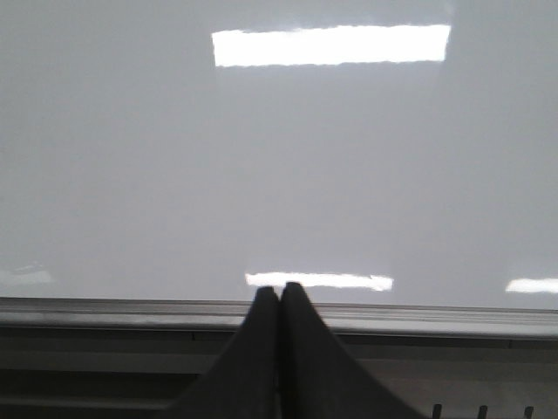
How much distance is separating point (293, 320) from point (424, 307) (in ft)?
0.829

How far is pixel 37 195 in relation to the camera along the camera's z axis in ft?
1.135

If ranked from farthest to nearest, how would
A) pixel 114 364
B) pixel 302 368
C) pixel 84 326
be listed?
pixel 114 364
pixel 84 326
pixel 302 368

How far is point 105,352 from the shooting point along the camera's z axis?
14.20 inches

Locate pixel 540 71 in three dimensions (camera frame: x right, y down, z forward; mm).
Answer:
(203, -101, 339)

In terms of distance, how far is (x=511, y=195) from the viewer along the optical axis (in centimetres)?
33.1

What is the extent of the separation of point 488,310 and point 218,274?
0.662 ft

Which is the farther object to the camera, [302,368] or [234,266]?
[234,266]

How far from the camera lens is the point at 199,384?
0.231 feet

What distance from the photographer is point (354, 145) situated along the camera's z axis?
34.0 cm

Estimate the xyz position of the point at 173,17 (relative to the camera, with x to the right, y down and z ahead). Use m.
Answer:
(-0.087, -0.147, 0.346)

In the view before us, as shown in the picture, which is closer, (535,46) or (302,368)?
(302,368)

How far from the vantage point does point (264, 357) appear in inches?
3.09

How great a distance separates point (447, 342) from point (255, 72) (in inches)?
10.16

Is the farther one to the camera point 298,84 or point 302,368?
point 298,84

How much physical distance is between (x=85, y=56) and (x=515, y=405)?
0.474 metres

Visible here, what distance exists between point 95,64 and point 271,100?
0.484 ft

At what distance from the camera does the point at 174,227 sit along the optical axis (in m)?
0.335

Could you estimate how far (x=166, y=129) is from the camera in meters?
0.348

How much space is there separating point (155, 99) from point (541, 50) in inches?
12.20

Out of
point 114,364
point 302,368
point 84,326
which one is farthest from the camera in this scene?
point 114,364

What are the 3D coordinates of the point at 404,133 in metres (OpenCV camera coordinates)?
(0.096, -0.053, 0.339)

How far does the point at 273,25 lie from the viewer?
1.123 ft
